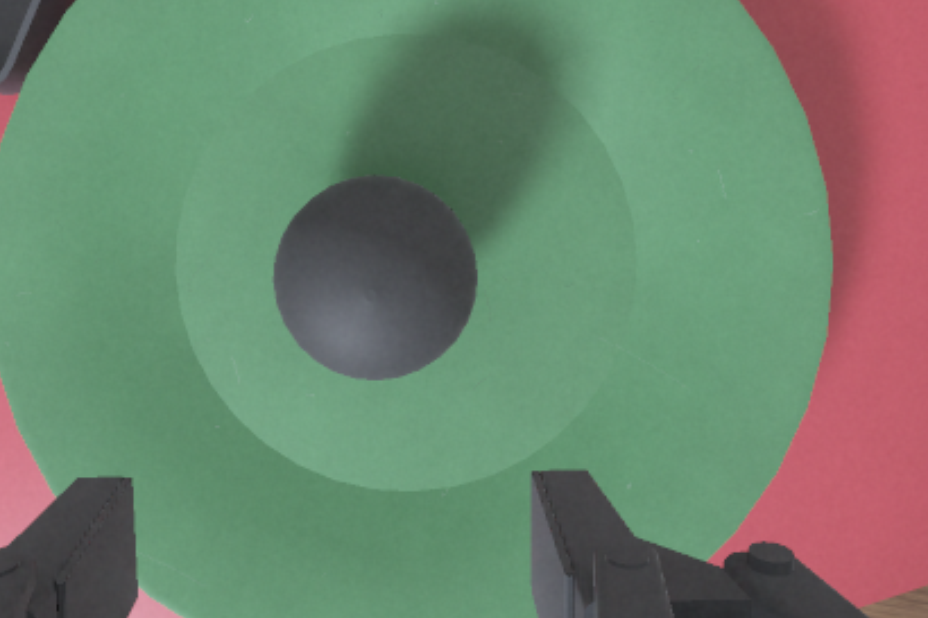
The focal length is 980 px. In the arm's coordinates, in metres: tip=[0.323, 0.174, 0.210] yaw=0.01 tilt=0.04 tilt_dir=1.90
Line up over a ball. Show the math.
Ball: pixel (374, 277)
Spot straight below the gripper: (370, 337)
Gap right in the picture ≈ 0.001 m
Gap up in the picture ≈ 0.016 m
Picture right, in the arm's axes = (cos(yaw), sin(yaw)) = (cos(0.01), sin(0.01)) = (1.000, 0.010)
Picture up, in the arm's axes = (-sin(yaw), cos(yaw)) = (-0.010, 1.000)
Move = gap right × picture right + gap up × picture up = 0.001 × (1.000, 0.010) + 0.016 × (-0.010, 1.000) = (0.001, 0.016) m
New position = tip + move = (0.323, 0.174) + (0.001, 0.016) = (0.324, 0.190) m
Length of the move = √(0.001² + 0.016²) = 0.016 m
Lined up before moving (within 0.02 m)? 0.016 < 0.02, so yes
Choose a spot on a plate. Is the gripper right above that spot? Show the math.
Plate: pixel (557, 175)
Spot straight below the gripper: (370, 337)
Gap right in the picture ≈ 0.055 m
Gap up in the picture ≈ 0.037 m
Picture right, in the arm's axes = (cos(yaw), sin(yaw)) = (cos(0.01), sin(0.01)) = (1.000, 0.010)
Picture up, in the arm's axes = (-sin(yaw), cos(yaw)) = (-0.010, 1.000)
Move = gap right × picture right + gap up × picture up = 0.055 × (1.000, 0.010) + 0.037 × (-0.010, 1.000) = (0.055, 0.038) m
New position = tip + move = (0.323, 0.174) + (0.055, 0.038) = (0.378, 0.212) m
Length of the move = √(0.055² + 0.038²) = 0.067 m
Lined up (within 0.02 m)? 0.067 ≥ 0.02, so no
